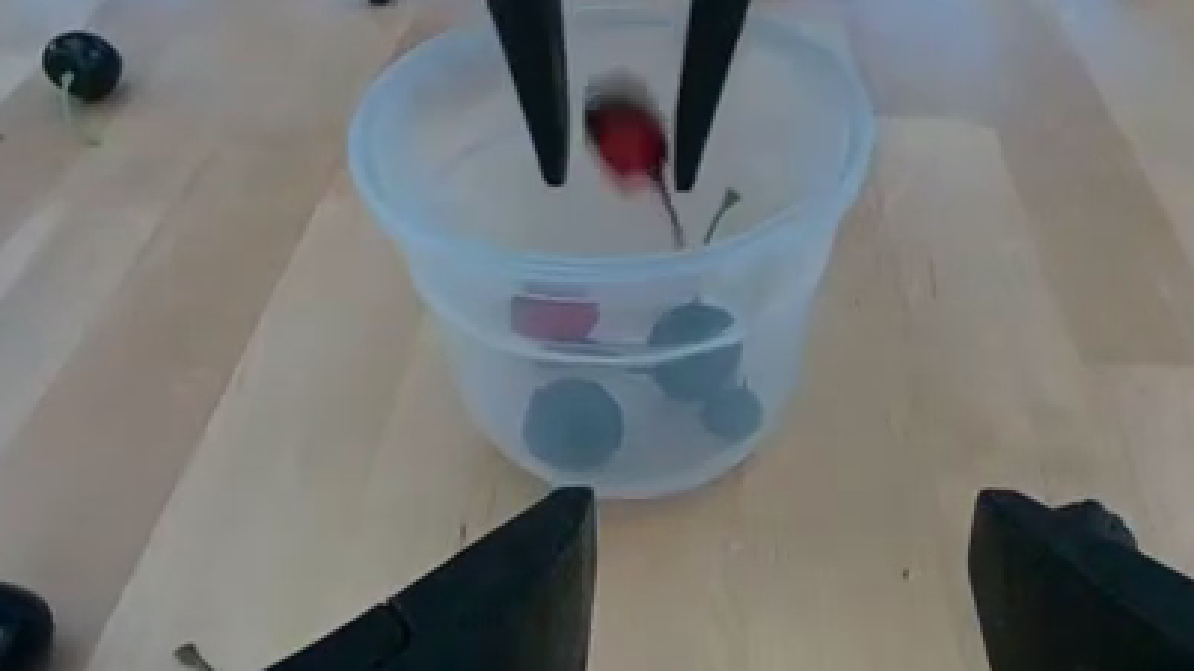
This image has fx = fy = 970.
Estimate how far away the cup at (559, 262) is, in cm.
18.3
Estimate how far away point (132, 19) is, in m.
0.408
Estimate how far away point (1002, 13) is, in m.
0.423
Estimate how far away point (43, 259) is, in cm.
29.4
